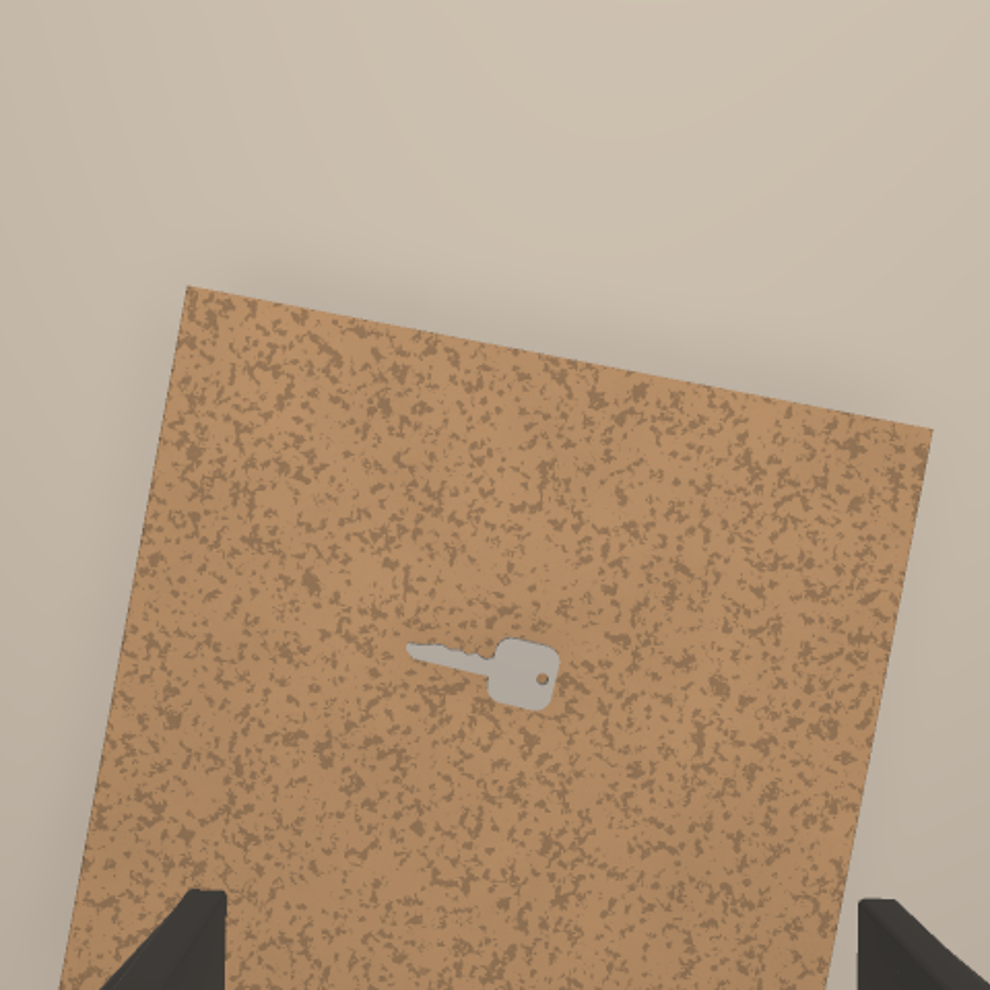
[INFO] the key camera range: 0.288m
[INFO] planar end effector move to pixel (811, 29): right: 0.116m; up: 0.244m
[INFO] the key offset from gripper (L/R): left: 0.002m
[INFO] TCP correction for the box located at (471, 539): left: 0.012m; up: 0.053m
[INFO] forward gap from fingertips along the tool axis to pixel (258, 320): 0.160m
